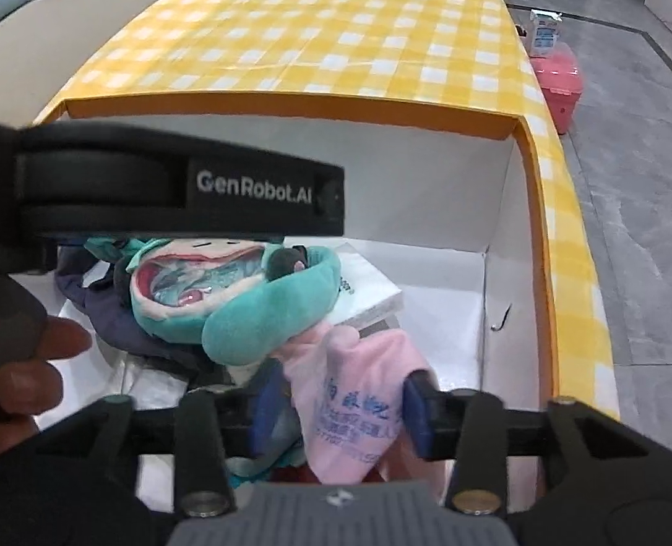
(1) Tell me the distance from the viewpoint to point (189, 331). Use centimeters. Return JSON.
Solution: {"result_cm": 21.2}
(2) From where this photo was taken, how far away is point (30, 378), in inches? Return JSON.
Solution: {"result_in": 4.1}
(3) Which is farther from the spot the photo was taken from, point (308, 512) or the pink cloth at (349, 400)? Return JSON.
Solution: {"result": "pink cloth at (349, 400)"}
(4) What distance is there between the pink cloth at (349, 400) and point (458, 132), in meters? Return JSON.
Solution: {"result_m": 0.155}
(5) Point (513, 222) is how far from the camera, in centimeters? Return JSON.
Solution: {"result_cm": 21.4}
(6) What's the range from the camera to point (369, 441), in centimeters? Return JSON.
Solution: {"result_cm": 12.6}
